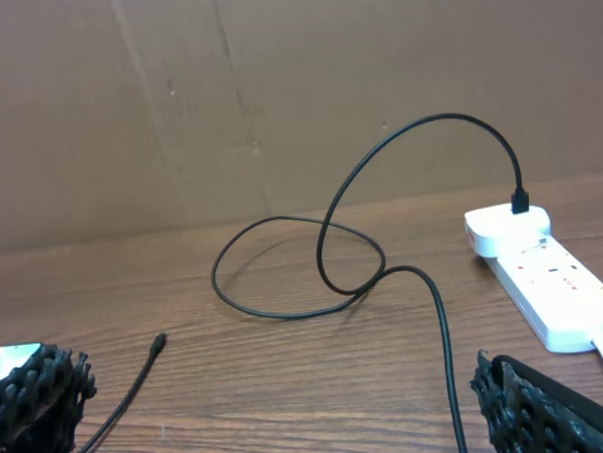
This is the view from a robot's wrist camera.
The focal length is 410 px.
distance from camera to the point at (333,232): 55.9 cm
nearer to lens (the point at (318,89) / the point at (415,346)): the point at (415,346)
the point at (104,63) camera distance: 59.0 cm
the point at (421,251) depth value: 47.1 cm
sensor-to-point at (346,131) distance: 58.5 cm
